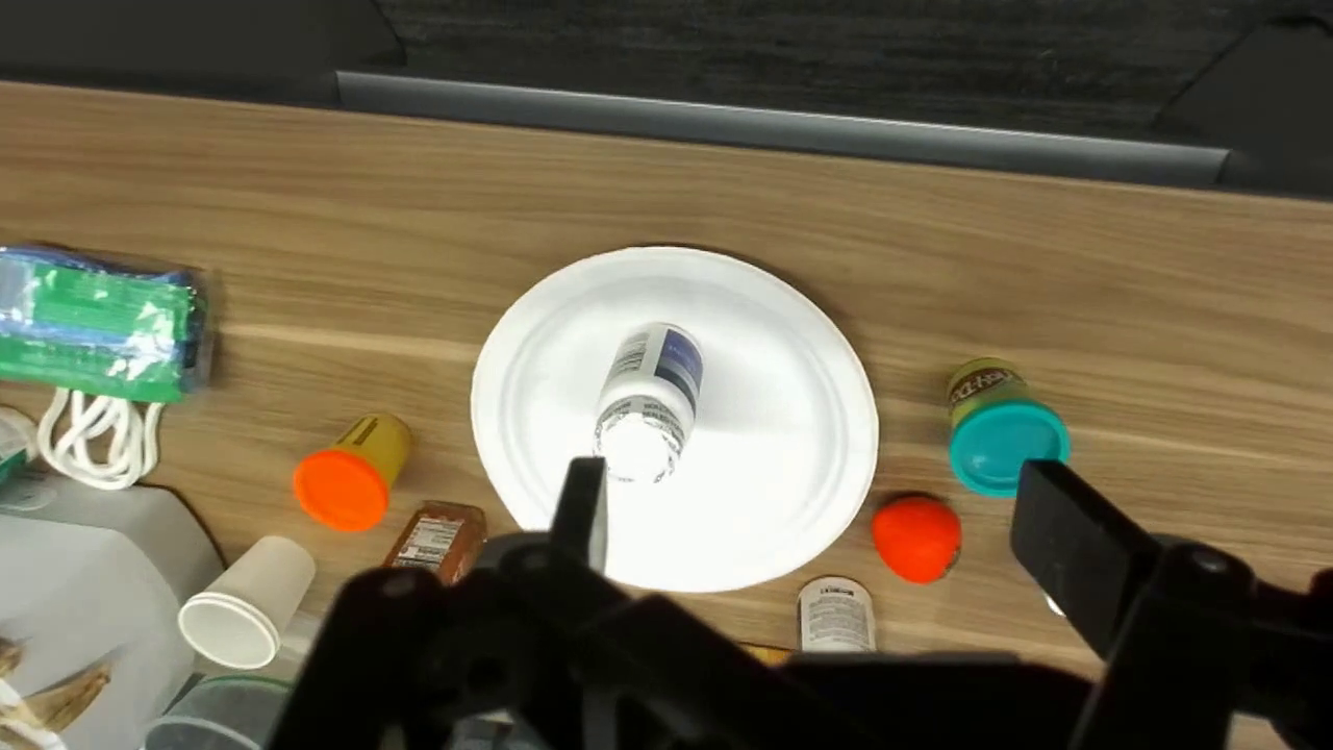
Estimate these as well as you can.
Need depth of the white cup from the camera. (Unit: cm) 47.0 cm
Width of the white cup please. (Unit: cm) 5.5 cm
What's the range from the camera to the green packet? (Unit: cm) 40.2 cm
